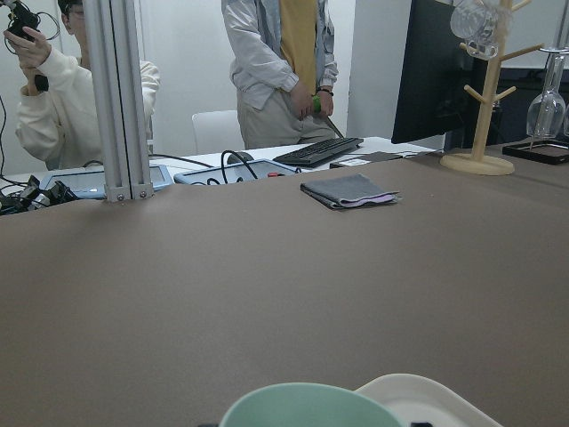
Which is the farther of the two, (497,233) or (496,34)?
(496,34)

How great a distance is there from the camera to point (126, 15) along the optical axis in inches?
21.79

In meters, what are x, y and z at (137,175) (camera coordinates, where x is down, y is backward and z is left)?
(-0.061, -0.626, 0.223)

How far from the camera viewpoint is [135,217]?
1.878ft

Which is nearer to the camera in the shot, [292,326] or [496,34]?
[292,326]

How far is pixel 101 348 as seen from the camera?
0.32 m

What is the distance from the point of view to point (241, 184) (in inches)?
28.77

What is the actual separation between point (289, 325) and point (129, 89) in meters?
0.42

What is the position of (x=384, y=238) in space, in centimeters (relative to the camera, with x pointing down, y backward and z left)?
(2.9, -52.0, -12.5)

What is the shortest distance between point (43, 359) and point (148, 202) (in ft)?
1.16

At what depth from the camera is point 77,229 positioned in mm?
529

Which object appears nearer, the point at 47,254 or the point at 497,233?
the point at 47,254

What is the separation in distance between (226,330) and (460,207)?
1.486 feet

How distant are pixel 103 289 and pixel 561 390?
1.258 ft

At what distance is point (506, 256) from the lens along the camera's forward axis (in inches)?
18.91

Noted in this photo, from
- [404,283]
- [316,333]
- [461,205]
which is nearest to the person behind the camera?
[316,333]

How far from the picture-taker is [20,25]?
1.03 m

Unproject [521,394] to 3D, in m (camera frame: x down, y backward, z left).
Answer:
(0.121, -0.279, -0.161)

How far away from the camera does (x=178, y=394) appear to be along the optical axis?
0.897 ft

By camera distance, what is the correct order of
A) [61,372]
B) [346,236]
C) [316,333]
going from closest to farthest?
[61,372], [316,333], [346,236]

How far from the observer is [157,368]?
11.67 inches

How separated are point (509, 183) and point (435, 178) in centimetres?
13.4

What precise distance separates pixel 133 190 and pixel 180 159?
27.57 inches
